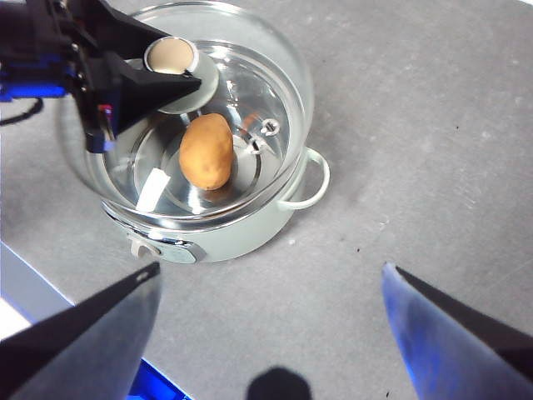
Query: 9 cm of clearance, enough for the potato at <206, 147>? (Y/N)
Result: Y
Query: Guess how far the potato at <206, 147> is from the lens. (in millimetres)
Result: 423
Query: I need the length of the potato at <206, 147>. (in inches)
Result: 3.5
